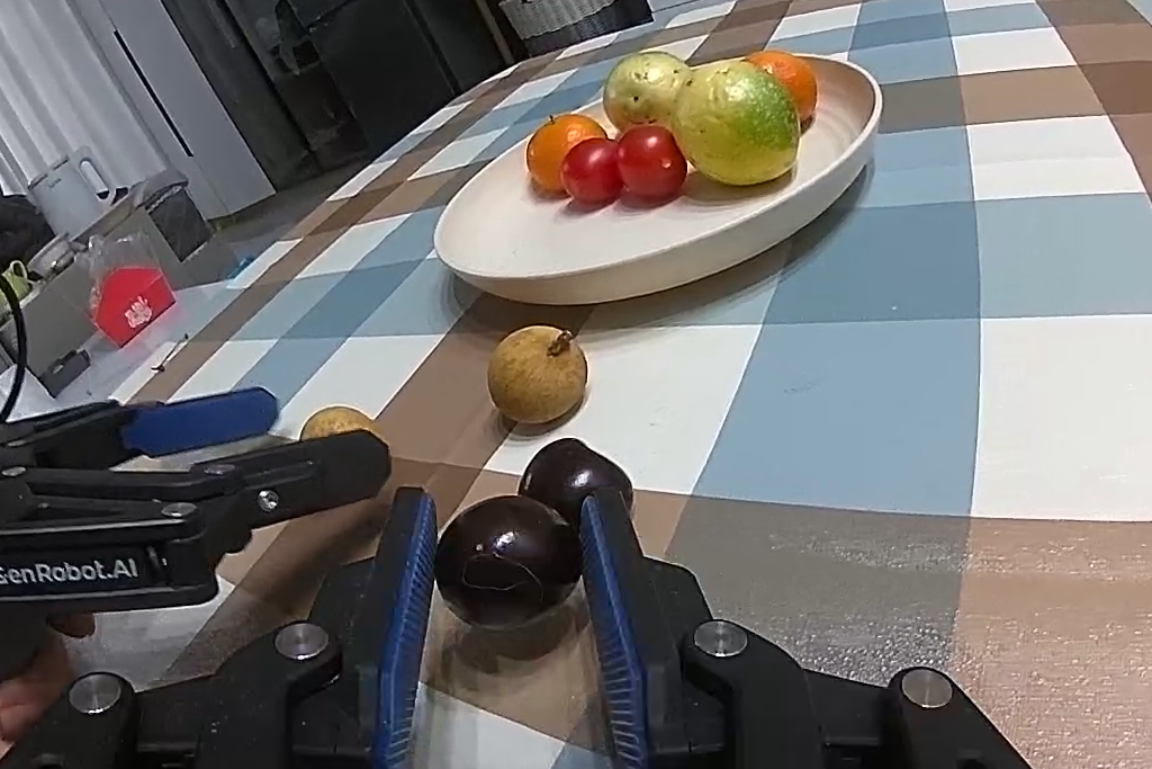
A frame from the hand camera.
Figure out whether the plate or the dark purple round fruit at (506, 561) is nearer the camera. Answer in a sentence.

That would be the dark purple round fruit.

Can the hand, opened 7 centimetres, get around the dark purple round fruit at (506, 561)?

Yes

